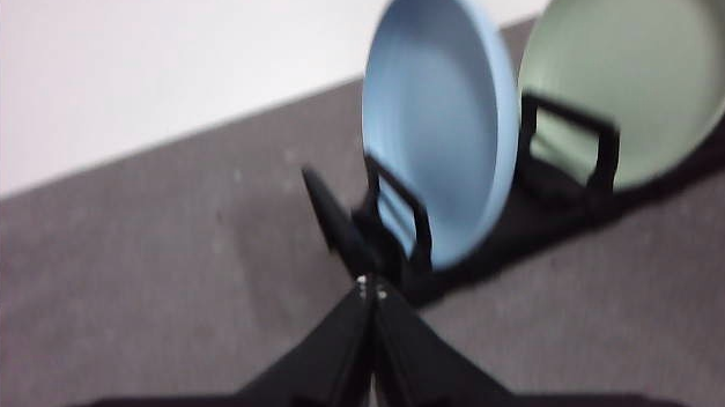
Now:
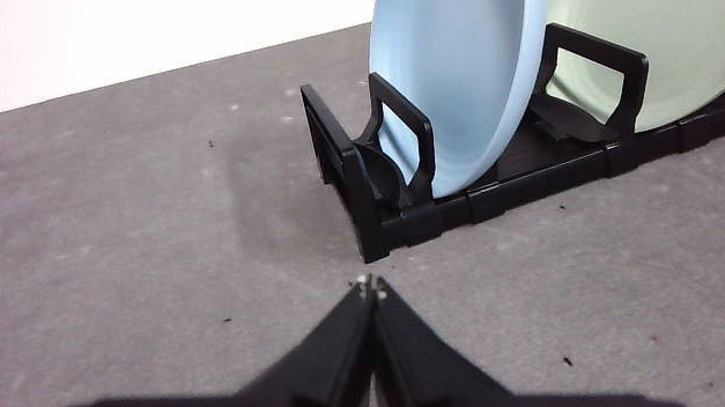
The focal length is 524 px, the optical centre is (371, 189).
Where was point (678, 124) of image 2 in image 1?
[654, 180]
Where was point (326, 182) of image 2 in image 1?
[332, 252]
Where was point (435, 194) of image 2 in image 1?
[434, 268]
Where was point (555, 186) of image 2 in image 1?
[545, 244]
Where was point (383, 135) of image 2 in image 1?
[381, 204]
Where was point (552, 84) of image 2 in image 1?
[534, 142]
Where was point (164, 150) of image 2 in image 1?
[175, 225]
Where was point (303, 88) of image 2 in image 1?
[304, 169]
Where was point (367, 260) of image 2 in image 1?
hidden
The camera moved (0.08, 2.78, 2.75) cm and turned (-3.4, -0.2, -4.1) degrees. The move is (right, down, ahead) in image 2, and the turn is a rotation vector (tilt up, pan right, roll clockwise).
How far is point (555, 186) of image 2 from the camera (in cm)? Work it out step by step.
Same point in image 1: (545, 244)
Lens distortion: small
Without the rotation = (545, 244) rotated by (3.4, 0.2, 4.1) degrees = (543, 225)
Parallax in y = 225 − 186 = 39 px
Pixels from centre = 225 − 189 = 36 px
Depth = (focal length × move down − pixels from centre × move ahead) / parallax = (524 × 2.78 − 36 × 2.75) / 39 = (1456.72 − 99) / 39 = 1357.72 / 39 = 34.8 cm
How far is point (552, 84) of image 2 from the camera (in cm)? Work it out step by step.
Same point in image 1: (534, 142)
Lens distortion: small
Without the rotation = (534, 142) rotated by (3.4, 0.2, 4.1) degrees = (541, 122)
Parallax in y = 122 − 84 = 38 px
Pixels from centre = 122 − 189 = -67 px
Depth = (focal length × move down − pixels from centre × move ahead) / parallax = (524 × 2.78 − (-67) × 2.75) / 38 = (1456.72 − (-184.25)) / 38 = 1640.97 / 38 = 43.2 cm
